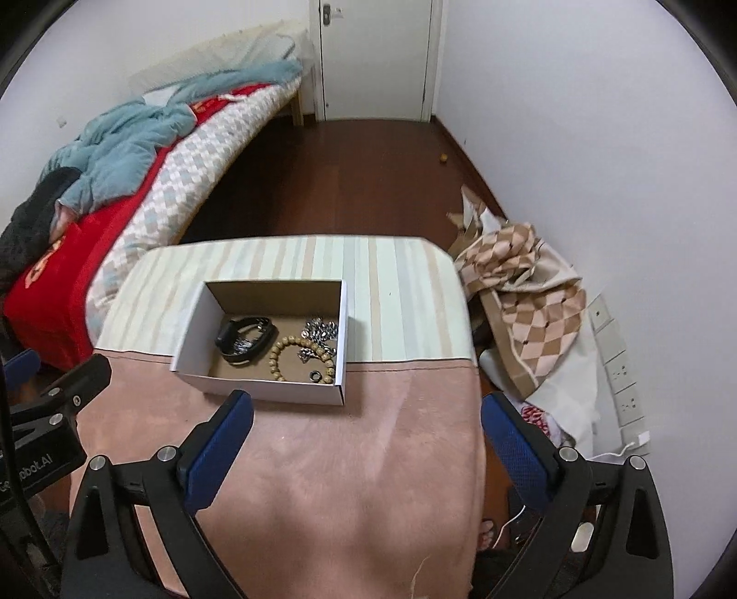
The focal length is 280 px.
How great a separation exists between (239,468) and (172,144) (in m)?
0.952

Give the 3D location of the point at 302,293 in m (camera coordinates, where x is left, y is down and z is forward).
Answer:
(0.075, -0.024, 0.326)

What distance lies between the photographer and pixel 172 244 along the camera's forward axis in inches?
21.70

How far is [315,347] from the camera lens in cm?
32.6

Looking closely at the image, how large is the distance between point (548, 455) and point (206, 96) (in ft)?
6.814

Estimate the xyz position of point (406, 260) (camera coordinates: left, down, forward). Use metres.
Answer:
(-0.060, -0.080, 0.416)

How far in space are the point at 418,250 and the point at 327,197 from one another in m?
0.999

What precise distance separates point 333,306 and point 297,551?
290 mm

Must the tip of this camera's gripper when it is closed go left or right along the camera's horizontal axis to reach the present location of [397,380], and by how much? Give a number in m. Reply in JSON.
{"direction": "right", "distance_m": 0.035}

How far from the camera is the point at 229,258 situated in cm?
42.5

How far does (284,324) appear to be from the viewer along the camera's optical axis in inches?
14.12

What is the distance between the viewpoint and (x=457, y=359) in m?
0.335

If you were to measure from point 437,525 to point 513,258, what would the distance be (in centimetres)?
65.6

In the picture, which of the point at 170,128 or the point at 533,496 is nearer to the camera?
the point at 533,496

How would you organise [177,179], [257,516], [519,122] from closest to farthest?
[257,516] → [177,179] → [519,122]

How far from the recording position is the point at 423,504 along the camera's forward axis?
0.797ft

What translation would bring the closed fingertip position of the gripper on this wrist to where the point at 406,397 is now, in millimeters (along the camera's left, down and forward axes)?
(-44, 58, 181)

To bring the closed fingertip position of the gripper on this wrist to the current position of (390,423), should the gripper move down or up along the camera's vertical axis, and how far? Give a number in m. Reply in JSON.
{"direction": "down", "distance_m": 0.083}

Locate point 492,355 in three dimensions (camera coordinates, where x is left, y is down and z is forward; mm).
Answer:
(-357, 117, 746)

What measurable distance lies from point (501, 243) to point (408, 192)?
0.777 metres

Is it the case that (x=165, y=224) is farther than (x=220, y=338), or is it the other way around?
(x=165, y=224)

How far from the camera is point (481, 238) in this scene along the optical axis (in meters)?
0.754

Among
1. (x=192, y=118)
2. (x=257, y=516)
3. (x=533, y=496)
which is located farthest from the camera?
(x=192, y=118)

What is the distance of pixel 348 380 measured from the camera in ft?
1.052

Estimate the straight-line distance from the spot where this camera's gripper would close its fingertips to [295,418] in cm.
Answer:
19.9

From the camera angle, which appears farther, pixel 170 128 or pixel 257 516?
pixel 170 128

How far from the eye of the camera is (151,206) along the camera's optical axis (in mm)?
500
